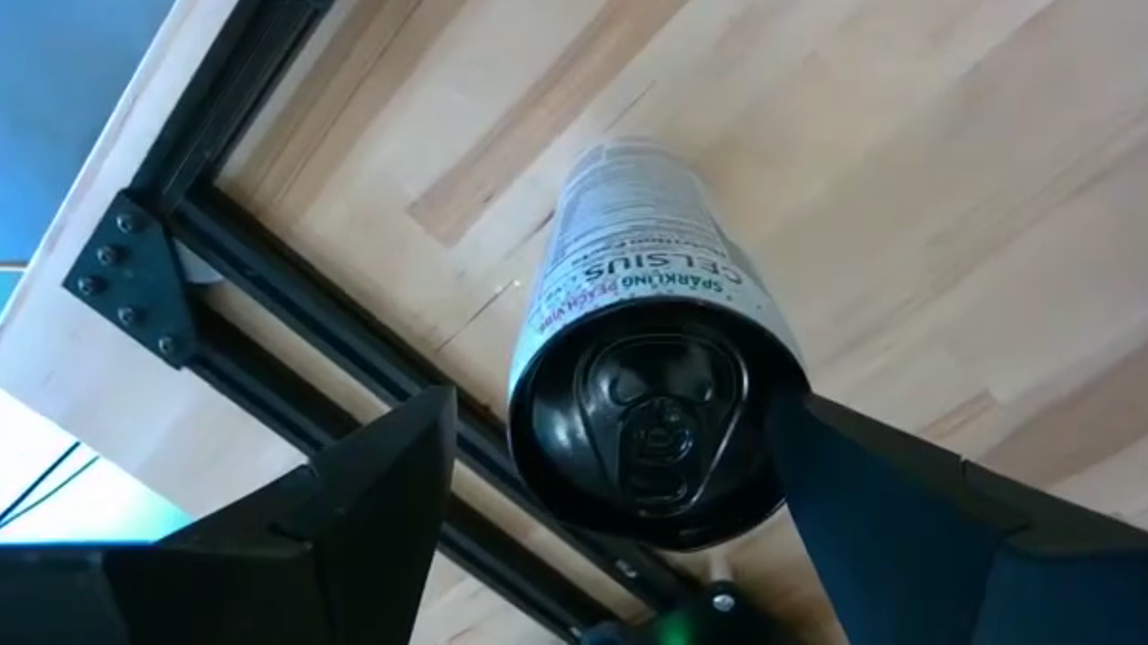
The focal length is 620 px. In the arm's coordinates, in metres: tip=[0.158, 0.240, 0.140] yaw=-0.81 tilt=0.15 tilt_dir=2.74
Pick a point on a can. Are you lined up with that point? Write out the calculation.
Can: at (655, 357)
Going straight down, the gripper lands at: (620, 414)
Offset right in the picture ≈ 0.005 m
Offset up in the picture ≈ 0.011 m
Picture right, in the arm's axes = (cos(yaw), sin(yaw)) = (cos(-0.81), sin(-0.81)) = (0.689, -0.724)
Picture up, in the arm's axes = (-sin(yaw), cos(yaw)) = (0.724, 0.689)
Move = offset right × picture right + offset up × picture up = 0.005 × (0.689, -0.724) + 0.011 × (0.724, 0.689) = (0.011, 0.004) m
New position = tip + move = (0.158, 0.240) + (0.011, 0.004) = (0.169, 0.244) m
Length of the move = √(0.011² + 0.004²) = 0.012 m
Lined up (within 0.02 m)? 0.012 < 0.02, so yes
